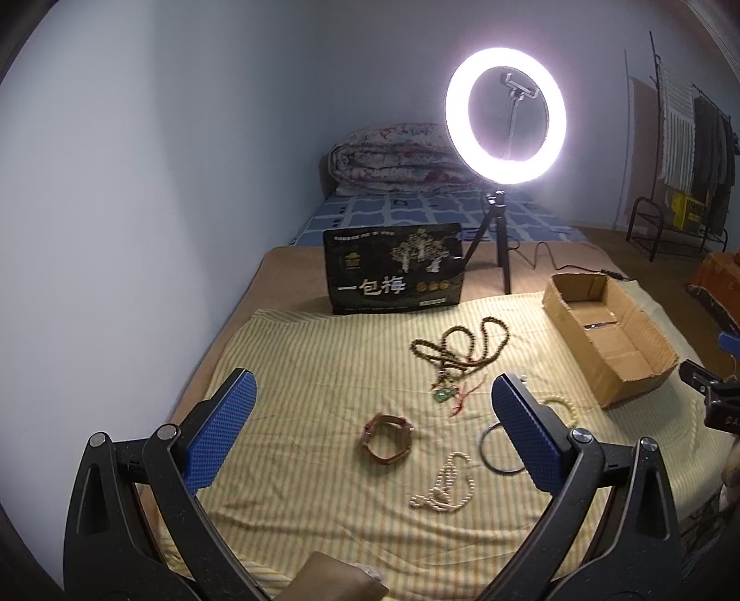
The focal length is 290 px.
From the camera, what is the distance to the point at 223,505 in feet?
0.721

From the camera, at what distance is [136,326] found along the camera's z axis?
0.285 meters

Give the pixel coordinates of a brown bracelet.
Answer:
(387, 437)

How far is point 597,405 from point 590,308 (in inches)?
9.32

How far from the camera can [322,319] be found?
1.615 ft

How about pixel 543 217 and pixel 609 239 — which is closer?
pixel 543 217

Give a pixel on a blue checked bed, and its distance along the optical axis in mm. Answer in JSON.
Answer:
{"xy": [416, 207], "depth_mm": 1055}

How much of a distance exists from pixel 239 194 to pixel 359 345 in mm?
428

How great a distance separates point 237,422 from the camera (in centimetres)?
8.8

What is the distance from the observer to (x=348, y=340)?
0.447 m

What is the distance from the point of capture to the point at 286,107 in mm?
772

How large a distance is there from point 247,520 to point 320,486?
95 millimetres

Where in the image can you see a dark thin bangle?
(498,451)

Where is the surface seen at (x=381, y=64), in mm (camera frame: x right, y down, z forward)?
(61, -1254, 1200)

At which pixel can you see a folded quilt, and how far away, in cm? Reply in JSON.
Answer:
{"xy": [392, 160], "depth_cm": 119.1}

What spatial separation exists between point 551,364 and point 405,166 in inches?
43.08

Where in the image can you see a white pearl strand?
[444,486]

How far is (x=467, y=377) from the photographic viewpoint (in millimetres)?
368

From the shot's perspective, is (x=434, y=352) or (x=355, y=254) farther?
(x=355, y=254)

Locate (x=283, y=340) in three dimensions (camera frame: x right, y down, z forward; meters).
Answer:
(-0.143, 0.081, 0.448)

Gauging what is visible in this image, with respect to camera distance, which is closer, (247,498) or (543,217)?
(247,498)

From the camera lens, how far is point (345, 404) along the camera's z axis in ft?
1.138

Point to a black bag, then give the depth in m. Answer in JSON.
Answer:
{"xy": [394, 272], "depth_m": 0.483}
